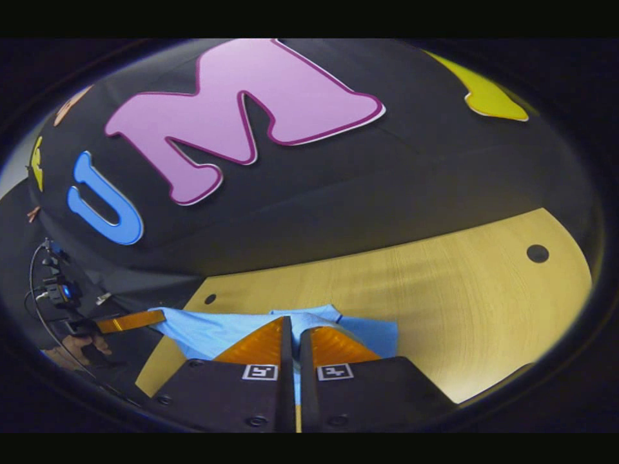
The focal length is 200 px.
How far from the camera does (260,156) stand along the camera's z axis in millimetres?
260

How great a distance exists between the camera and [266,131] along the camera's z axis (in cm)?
22.5

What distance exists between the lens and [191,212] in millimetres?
348

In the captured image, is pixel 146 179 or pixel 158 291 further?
pixel 158 291

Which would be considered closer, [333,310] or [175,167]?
[175,167]

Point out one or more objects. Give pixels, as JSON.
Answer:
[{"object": "shirt", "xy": [202, 332]}]

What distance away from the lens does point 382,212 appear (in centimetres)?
34.4

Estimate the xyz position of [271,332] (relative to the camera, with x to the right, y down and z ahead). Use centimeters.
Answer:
(-2.4, 7.3, 10.8)

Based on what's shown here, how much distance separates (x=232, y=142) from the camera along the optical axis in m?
0.234

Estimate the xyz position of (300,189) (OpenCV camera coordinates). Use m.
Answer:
(-0.014, -0.079, 0.312)

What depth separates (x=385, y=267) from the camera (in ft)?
1.296

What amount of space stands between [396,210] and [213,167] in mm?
327

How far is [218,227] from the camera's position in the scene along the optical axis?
38.8cm

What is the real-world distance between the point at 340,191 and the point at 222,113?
0.232m

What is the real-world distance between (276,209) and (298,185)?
0.070 m

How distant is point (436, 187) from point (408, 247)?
182 millimetres

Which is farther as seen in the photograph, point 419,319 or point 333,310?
point 333,310

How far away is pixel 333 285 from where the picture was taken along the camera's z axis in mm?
419
